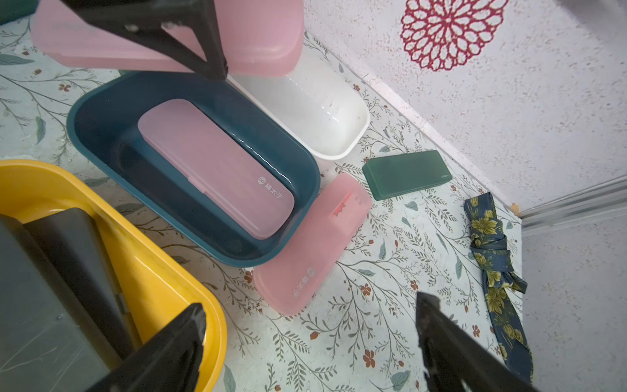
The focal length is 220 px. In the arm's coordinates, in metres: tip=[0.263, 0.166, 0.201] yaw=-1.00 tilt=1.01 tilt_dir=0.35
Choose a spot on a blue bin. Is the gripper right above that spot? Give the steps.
Blue bin: pixel (103, 117)
Going straight down, the gripper lands at: (255, 319)
Offset right in the picture ≈ -0.194 m
Offset up in the picture ≈ 0.177 m
Picture right, in the arm's axes = (cos(yaw), sin(yaw)) = (cos(-1.00), sin(-1.00)) = (0.540, -0.841)
Picture up, in the arm's axes = (-sin(yaw), cos(yaw)) = (0.841, 0.540)
Move = offset right · picture right + offset up · picture up = -0.194 · (0.540, -0.841) + 0.177 · (0.841, 0.540) = (0.044, 0.259) m
Target = tip + move = (0.263, 0.166) + (0.044, 0.259) = (0.307, 0.425) m
Length of the move = √(0.044² + 0.259²) = 0.263 m
Lined up (within 0.02 m)? 0.263 ≥ 0.02, so no
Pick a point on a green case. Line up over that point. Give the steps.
Green case: pixel (397, 174)
Going straight down, the gripper lands at: (255, 319)
Offset right in the picture ≈ 0.223 m
Offset up in the picture ≈ 0.220 m
Picture right, in the arm's axes = (cos(yaw), sin(yaw)) = (cos(-1.00), sin(-1.00)) = (0.540, -0.841)
Picture up, in the arm's axes = (-sin(yaw), cos(yaw)) = (0.841, 0.540)
Move = offset right · picture right + offset up · picture up = 0.223 · (0.540, -0.841) + 0.220 · (0.841, 0.540) = (0.305, -0.069) m
Target = tip + move = (0.263, 0.166) + (0.305, -0.069) = (0.568, 0.097) m
Length of the move = √(0.305² + (-0.069)²) = 0.313 m
Lined up to begin with (within 0.02 m)? 0.313 ≥ 0.02, so no
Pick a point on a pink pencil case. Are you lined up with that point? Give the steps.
Pink pencil case: pixel (220, 169)
Going straight down, the gripper lands at: (255, 319)
Offset right in the picture ≈ -0.069 m
Offset up in the picture ≈ 0.157 m
Picture right, in the arm's axes = (cos(yaw), sin(yaw)) = (cos(-1.00), sin(-1.00)) = (0.540, -0.841)
Picture up, in the arm's axes = (-sin(yaw), cos(yaw)) = (0.841, 0.540)
Move = offset right · picture right + offset up · picture up = -0.069 · (0.540, -0.841) + 0.157 · (0.841, 0.540) = (0.095, 0.143) m
Target = tip + move = (0.263, 0.166) + (0.095, 0.143) = (0.358, 0.309) m
Length of the move = √(0.095² + 0.143²) = 0.172 m
Lined up (within 0.02 m)? 0.172 ≥ 0.02, so no
